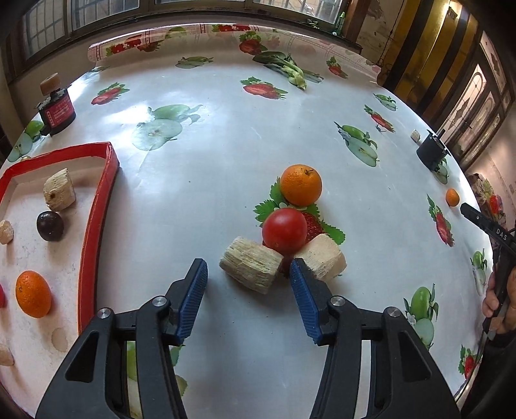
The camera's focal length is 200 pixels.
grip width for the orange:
0.035 metres.
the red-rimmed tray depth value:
0.110 metres.
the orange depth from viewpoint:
0.148 metres.
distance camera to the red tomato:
0.125 metres.
